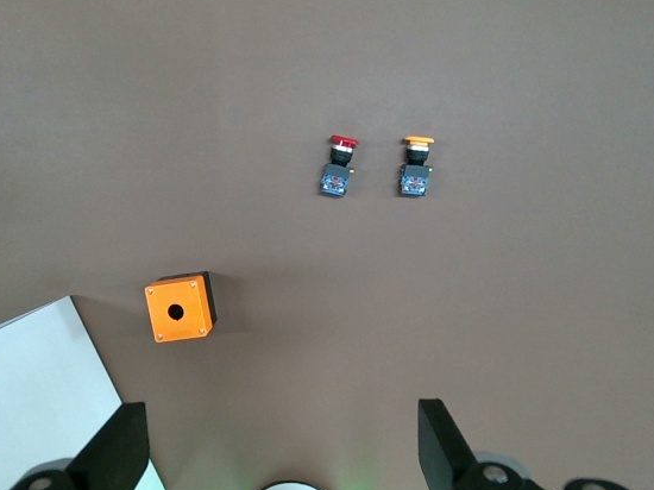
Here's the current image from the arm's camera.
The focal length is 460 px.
At what distance from the camera does the point at x=634, y=399 appear?
A. 688 millimetres
B. 1061 millimetres
Answer:
A
Camera-to-point at x=438, y=195 range?
A. 320 millimetres
B. 643 millimetres
Answer:
B
What is the direct line distance between the point at x=0, y=257 and the point at x=196, y=143?
A. 144 millimetres
B. 339 millimetres
C. 221 millimetres
D. 519 millimetres
Answer:
B
Tell me the distance from the camera to the point at x=83, y=201.
A. 644 millimetres
B. 2059 millimetres
C. 1151 millimetres
D. 360 millimetres
Answer:
A
